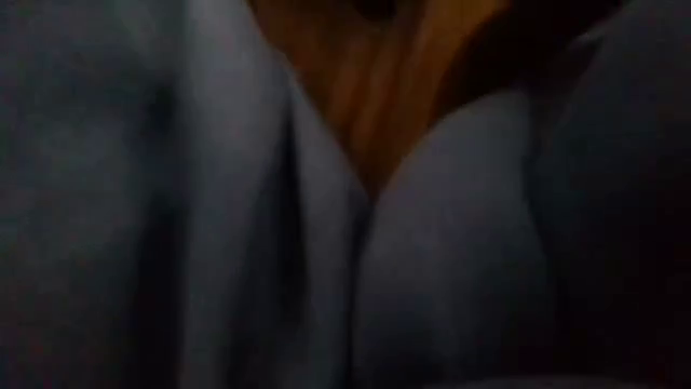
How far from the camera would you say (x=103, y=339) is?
0.136 feet

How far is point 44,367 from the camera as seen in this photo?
3.7 cm

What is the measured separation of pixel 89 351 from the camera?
4.0cm

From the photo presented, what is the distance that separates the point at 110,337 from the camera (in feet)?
0.139
